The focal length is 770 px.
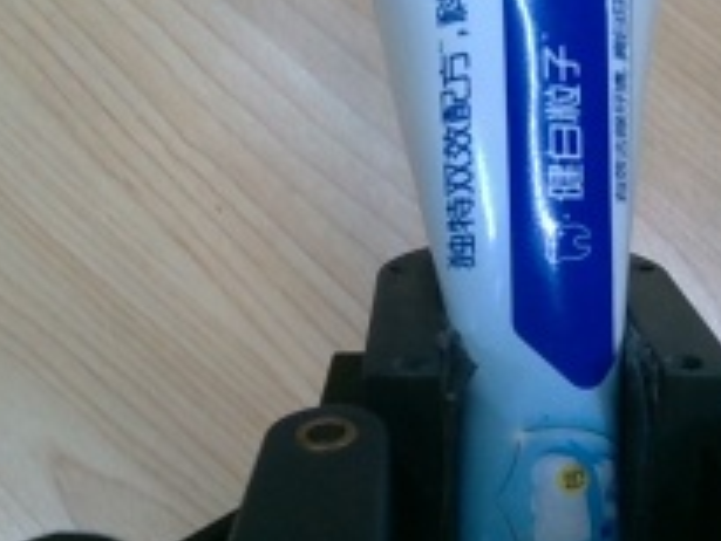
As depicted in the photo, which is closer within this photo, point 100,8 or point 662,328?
point 662,328

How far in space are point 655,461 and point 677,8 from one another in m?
0.150

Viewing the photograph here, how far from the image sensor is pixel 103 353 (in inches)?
7.64

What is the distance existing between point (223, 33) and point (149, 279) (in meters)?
0.070

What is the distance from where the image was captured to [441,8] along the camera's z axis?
0.079 meters

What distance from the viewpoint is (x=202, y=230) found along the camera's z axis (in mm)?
197

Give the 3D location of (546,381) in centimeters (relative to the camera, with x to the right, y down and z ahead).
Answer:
(2.0, 1.2, 8.0)

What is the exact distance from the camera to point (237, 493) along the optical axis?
177 millimetres

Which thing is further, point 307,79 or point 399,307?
point 307,79

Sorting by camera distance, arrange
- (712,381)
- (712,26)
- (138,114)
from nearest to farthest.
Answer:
(712,381) < (712,26) < (138,114)

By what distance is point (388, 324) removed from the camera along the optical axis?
0.086 metres

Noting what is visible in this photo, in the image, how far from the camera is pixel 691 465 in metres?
0.074

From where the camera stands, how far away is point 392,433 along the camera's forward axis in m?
0.077

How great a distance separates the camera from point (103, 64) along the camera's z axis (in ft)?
0.715

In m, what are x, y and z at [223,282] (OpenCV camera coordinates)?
(-0.033, 0.003, 0.192)

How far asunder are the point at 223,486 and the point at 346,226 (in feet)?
0.219

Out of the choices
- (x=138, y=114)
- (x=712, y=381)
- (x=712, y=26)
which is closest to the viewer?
(x=712, y=381)

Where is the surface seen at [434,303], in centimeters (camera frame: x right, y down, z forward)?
(0.9, 0.4, 9.0)

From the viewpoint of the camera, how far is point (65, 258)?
0.203 meters

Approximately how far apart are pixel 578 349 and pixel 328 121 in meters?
0.131

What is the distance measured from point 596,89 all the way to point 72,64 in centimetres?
18.0

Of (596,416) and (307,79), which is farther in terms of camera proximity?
(307,79)

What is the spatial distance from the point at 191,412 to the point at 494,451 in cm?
11.8
